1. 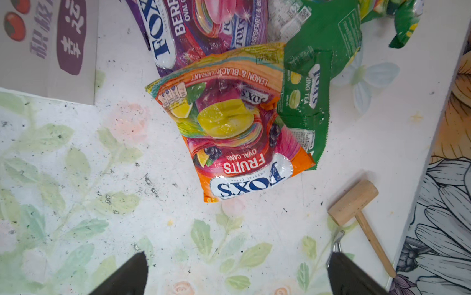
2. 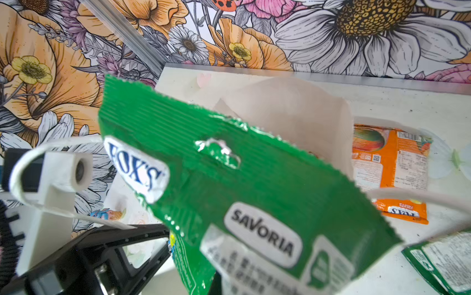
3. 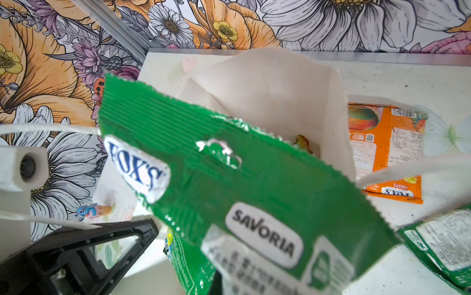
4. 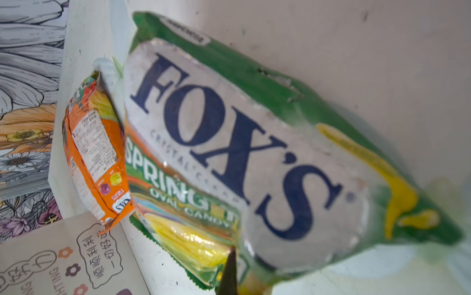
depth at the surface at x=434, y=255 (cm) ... 6.8
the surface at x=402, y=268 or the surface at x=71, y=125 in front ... surface at x=402, y=268
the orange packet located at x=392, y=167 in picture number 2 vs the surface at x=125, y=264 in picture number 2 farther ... orange packet located at x=392, y=167 in picture number 2
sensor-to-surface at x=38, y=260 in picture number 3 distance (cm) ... 12.6
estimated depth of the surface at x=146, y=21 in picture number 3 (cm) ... 54.9
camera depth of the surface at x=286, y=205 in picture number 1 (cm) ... 26.9
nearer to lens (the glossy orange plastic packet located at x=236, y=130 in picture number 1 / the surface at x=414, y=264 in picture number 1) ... glossy orange plastic packet located at x=236, y=130 in picture number 1
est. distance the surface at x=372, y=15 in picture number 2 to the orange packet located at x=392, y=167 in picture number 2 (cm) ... 23.4
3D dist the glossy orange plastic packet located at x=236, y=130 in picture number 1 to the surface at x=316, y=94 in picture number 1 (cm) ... 10.3
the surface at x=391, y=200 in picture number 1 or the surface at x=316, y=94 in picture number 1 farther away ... surface at x=391, y=200 in picture number 1
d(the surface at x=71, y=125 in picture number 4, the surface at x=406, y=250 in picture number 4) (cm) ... 29.8
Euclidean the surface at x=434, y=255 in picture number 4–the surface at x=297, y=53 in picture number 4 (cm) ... 9.3
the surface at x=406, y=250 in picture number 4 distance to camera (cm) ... 7.3
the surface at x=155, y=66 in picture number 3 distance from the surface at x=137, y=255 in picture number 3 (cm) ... 58.1
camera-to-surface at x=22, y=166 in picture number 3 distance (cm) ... 14.8
